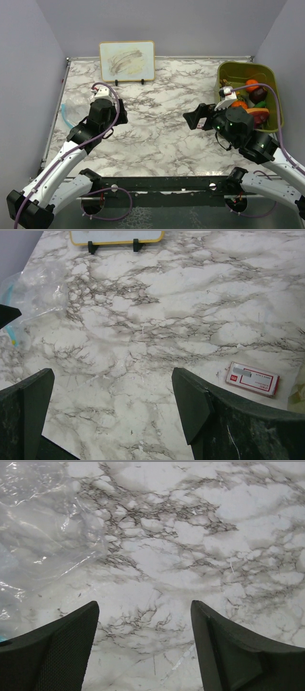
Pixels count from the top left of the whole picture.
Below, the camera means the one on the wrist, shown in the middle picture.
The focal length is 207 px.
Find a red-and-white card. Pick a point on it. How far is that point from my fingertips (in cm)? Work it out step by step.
Where the fingertips would meet: pixel (113, 372), depth ≈ 14.9 cm
Red-and-white card: pixel (252, 378), depth ≈ 33.6 cm
Ahead = object depth - fingertip depth = 33.6 - 14.9 = 18.7 cm
Right of the fingertips ≈ 22.1 cm
Down from the fingertips ≈ 3.4 cm
Distance = √(ahead² + right² + down²) = √(18.7² + 22.1² + 3.4²) = 29.1 cm
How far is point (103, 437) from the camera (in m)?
0.416
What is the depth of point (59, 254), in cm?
68.5
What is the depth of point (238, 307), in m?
0.398
